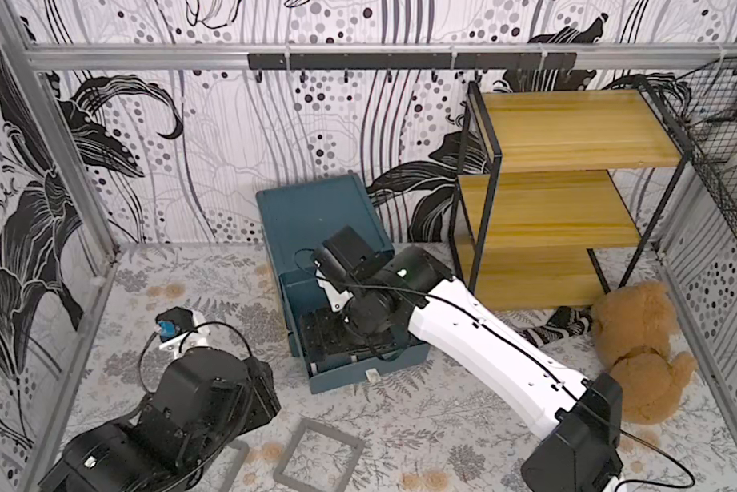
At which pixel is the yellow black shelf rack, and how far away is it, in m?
(558, 195), 1.082 m
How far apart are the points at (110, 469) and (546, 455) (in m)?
0.38
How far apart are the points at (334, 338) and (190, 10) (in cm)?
56.1
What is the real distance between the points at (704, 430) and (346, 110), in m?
0.81
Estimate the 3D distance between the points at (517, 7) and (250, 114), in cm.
47.3
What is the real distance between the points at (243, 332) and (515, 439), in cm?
52.1
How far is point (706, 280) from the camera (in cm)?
114.4
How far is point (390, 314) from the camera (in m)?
0.62
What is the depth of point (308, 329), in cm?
77.5
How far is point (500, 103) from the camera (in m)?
1.00
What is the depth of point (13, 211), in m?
0.94
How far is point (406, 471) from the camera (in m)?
0.92
